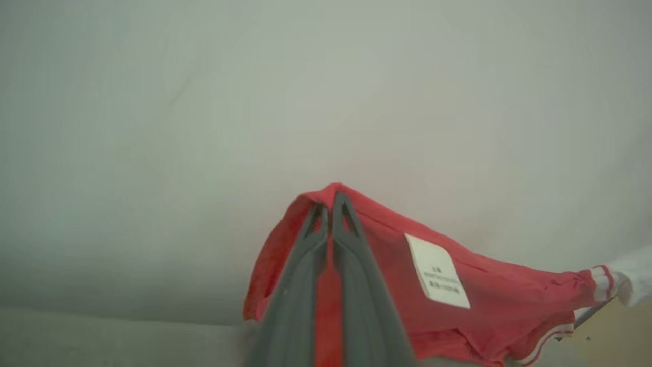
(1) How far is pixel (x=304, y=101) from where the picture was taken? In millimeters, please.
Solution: 226 millimeters
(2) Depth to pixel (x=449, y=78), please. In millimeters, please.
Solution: 256 millimeters
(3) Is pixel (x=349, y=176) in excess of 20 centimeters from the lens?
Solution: Yes
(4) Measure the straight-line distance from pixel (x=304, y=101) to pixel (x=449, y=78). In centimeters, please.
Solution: 15.6 centimeters
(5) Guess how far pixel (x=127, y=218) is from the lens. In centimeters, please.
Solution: 23.4 centimeters
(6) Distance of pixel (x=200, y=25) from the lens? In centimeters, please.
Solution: 17.6 centimeters
